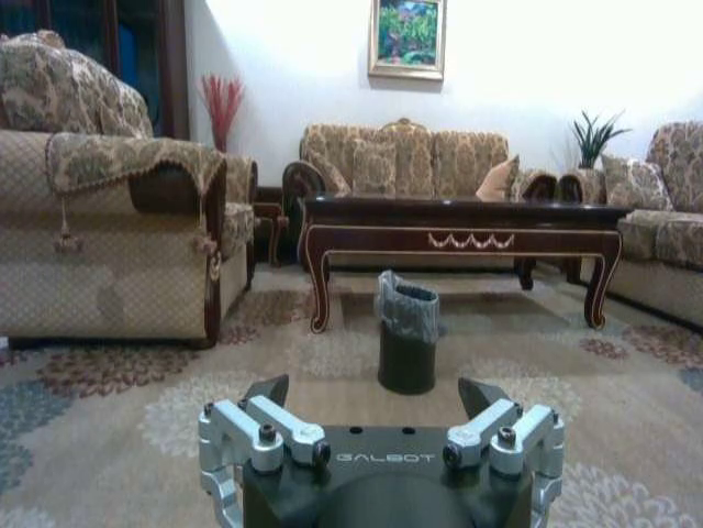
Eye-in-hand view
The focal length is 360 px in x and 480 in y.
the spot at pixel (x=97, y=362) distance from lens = 141.9 centimetres
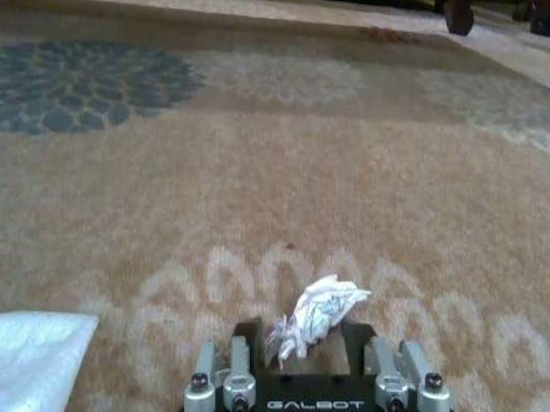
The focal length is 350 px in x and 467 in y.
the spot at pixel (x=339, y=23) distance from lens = 107.7 centimetres
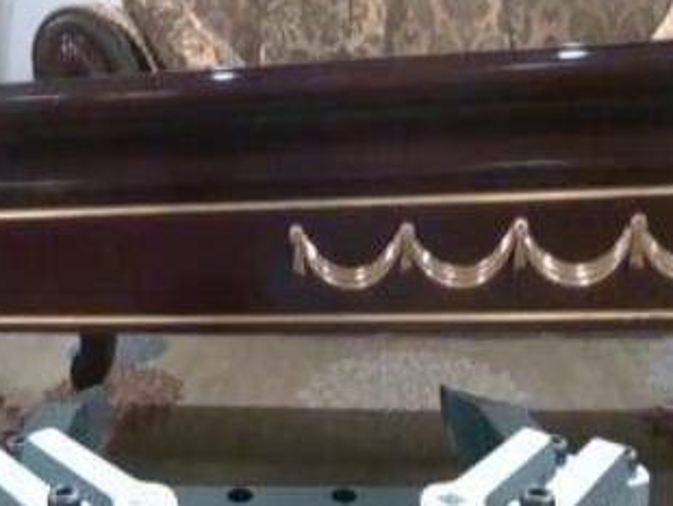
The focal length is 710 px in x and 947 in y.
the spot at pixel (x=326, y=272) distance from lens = 73.1 centimetres
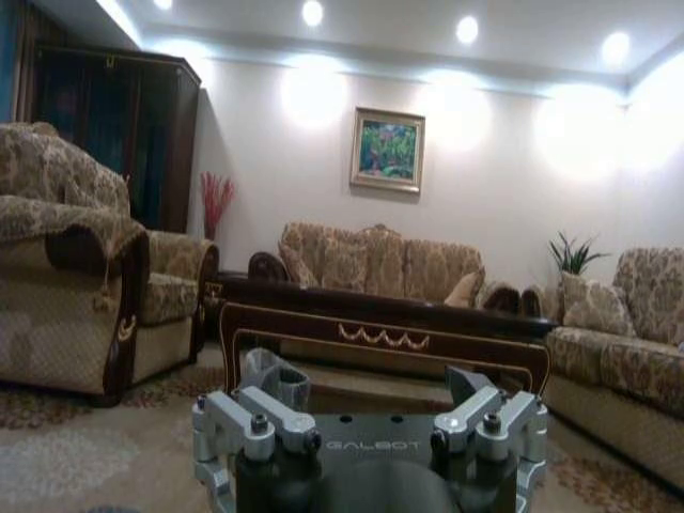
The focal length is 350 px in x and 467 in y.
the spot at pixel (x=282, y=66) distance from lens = 387.7 centimetres
